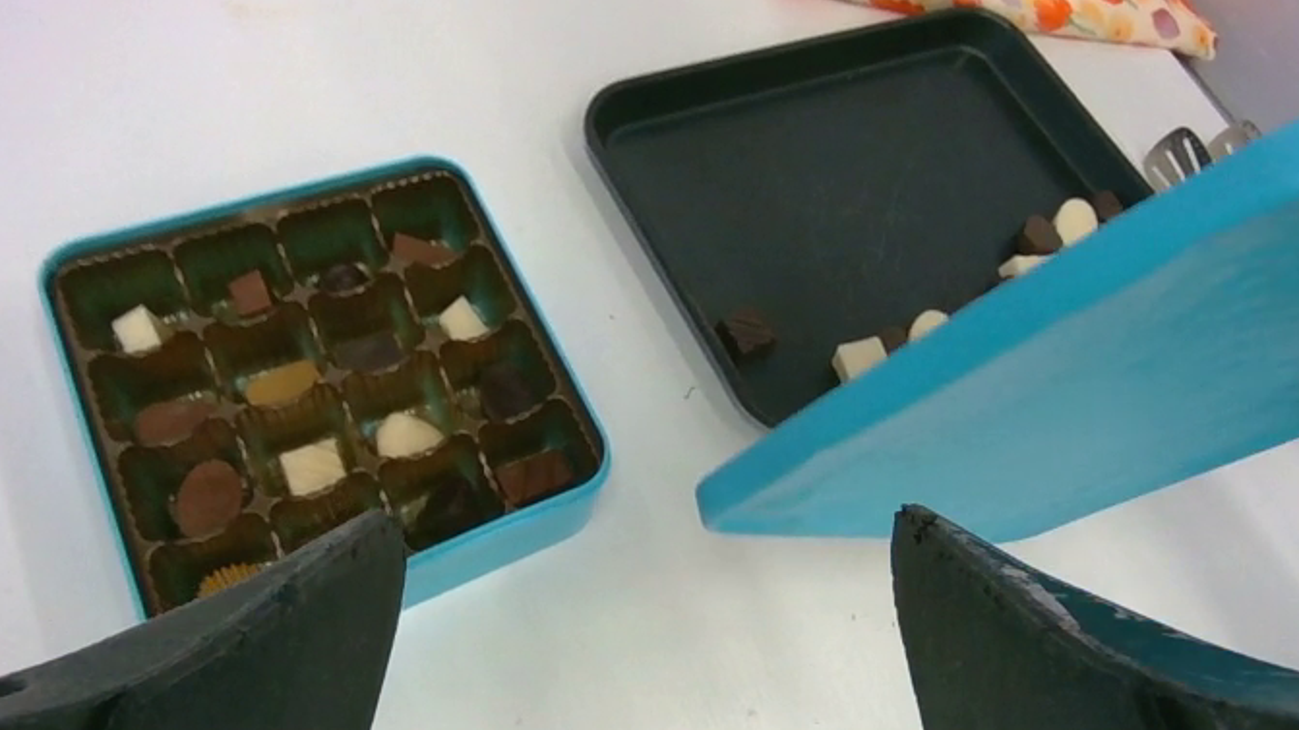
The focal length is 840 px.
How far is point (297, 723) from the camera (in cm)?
10.3
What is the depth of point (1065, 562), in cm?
43.7
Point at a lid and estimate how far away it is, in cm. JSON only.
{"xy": [1187, 339], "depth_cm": 17.9}
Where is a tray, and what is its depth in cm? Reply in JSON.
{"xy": [285, 235], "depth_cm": 36.8}
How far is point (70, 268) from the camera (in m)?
0.333
